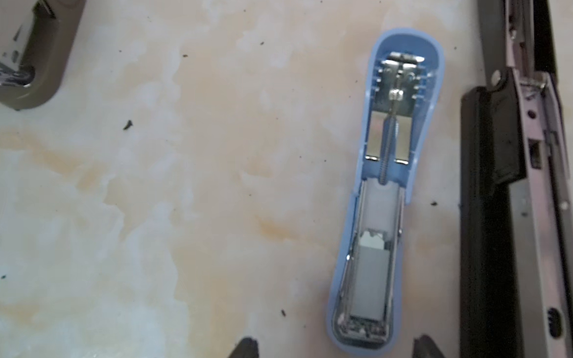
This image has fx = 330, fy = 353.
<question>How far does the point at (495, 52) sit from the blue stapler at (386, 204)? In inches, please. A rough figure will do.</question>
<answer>3 in</answer>
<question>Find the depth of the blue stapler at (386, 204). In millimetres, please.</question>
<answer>123 mm</answer>
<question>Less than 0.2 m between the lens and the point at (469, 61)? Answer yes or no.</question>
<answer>Yes</answer>
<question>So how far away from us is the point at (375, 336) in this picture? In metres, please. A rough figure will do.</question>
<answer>0.11 m</answer>
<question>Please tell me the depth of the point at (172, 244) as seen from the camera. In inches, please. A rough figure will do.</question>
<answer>6 in</answer>
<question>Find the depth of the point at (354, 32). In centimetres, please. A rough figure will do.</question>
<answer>16 cm</answer>
